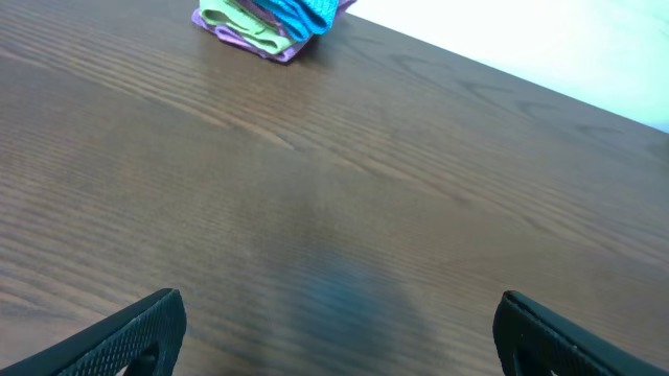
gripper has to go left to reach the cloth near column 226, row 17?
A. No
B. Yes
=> B. Yes
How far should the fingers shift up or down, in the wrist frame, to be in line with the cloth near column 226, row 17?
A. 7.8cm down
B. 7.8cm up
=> B. 7.8cm up
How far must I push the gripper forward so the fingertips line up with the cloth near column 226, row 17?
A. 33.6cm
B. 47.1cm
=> A. 33.6cm
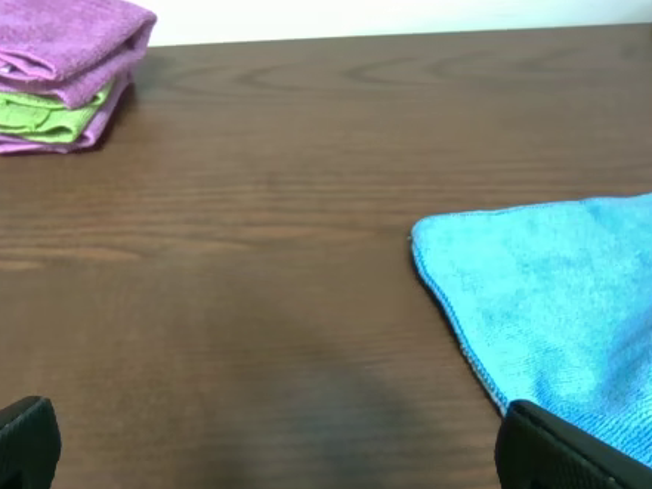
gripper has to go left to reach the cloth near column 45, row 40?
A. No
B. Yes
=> B. Yes
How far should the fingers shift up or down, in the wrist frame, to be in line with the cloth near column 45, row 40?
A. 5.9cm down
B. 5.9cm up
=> B. 5.9cm up
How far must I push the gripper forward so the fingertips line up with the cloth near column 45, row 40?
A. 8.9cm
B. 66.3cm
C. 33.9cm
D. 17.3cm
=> C. 33.9cm
